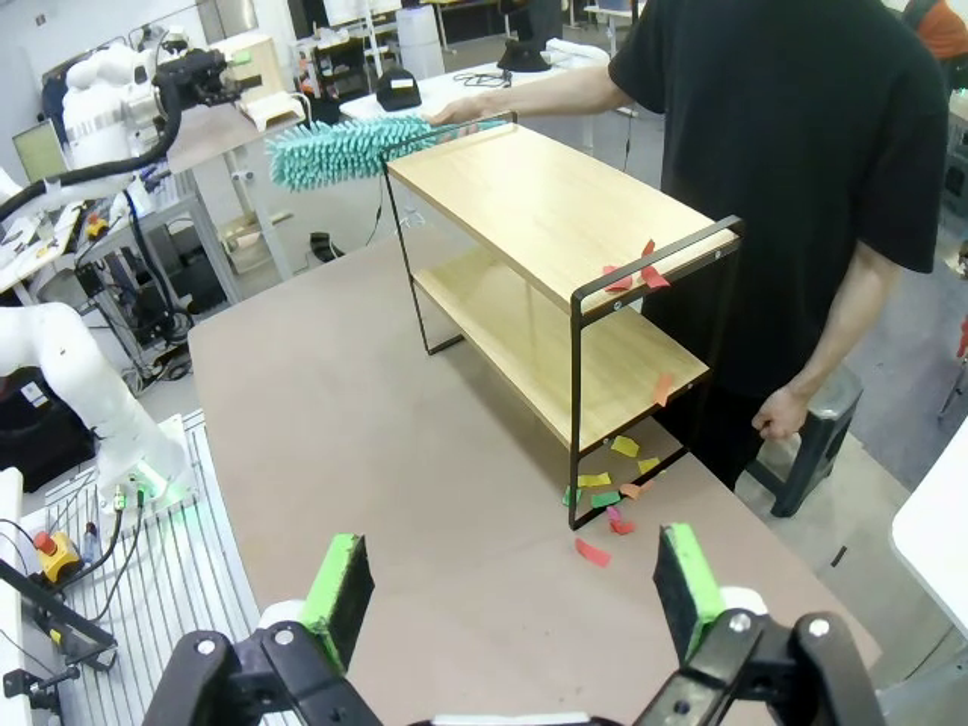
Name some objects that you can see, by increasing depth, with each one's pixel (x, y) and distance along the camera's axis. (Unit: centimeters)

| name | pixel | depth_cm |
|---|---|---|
| red paper scrap | [649, 276] | 43.2 |
| wooden two-tier shelf | [548, 289] | 44.7 |
| red paper scrap | [664, 381] | 59.9 |
| red paper scrap | [598, 557] | 62.7 |
| green paper scrap | [602, 499] | 67.7 |
| yellow paper scrap | [626, 446] | 73.3 |
| gray plastic stool | [831, 412] | 124.1 |
| black cap | [397, 88] | 178.3 |

